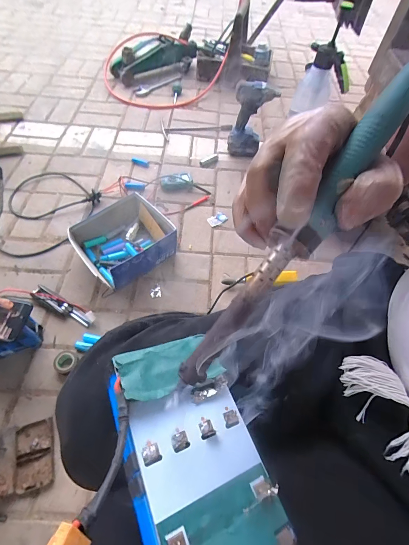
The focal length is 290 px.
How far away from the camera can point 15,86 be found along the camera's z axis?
49.58 inches

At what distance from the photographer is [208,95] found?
4.336ft

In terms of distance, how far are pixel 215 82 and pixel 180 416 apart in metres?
1.53

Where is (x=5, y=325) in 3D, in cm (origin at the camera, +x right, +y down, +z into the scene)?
(-37.3, 9.9, 53.6)

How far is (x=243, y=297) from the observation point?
155 millimetres

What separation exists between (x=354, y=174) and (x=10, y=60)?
1883 mm

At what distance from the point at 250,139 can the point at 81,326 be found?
84.3 cm

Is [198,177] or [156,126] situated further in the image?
[156,126]

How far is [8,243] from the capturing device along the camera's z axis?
803 millimetres

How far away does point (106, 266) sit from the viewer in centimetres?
74.4

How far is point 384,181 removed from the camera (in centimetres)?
15.1

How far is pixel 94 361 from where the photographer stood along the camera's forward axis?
24.9 centimetres

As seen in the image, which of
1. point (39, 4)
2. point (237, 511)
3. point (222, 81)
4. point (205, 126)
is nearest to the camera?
point (237, 511)

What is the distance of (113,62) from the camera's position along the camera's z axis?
130.2 cm

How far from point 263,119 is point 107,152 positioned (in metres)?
0.67

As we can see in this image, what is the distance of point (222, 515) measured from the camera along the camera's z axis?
0.496 ft

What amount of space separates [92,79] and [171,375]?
1.56m

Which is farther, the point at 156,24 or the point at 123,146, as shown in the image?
the point at 156,24

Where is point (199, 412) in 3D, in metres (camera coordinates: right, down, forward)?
(-0.003, 0.090, 0.184)

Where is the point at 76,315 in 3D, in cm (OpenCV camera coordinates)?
(-31.2, 10.4, 69.6)

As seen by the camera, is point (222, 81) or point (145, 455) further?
point (222, 81)

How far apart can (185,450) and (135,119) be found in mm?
1261

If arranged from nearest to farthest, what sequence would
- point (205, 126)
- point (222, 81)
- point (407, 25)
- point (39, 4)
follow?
1. point (407, 25)
2. point (205, 126)
3. point (222, 81)
4. point (39, 4)
